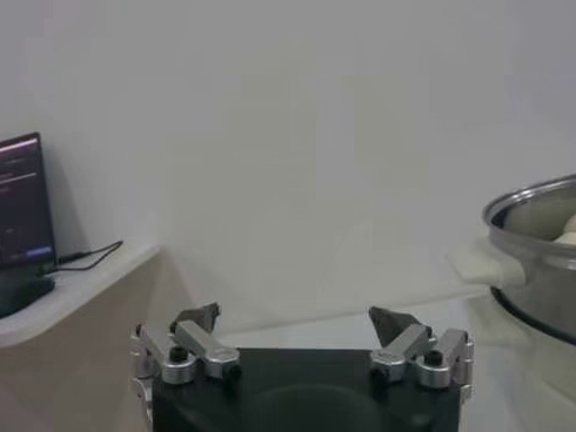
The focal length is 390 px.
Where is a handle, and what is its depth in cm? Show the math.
Position in the image: (483, 264)
Endpoints: (447, 255), (523, 268)
Size in pixels = √((523 - 447)² + (268 - 255)²) = 77 px
Physical size ≈ 6.7 cm
Distance = focal length · physical size / size in pixels = 390 · 6.7 / 77 = 33.9 cm
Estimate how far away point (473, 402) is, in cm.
43.5
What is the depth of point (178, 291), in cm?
75.4
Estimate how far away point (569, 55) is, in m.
0.592
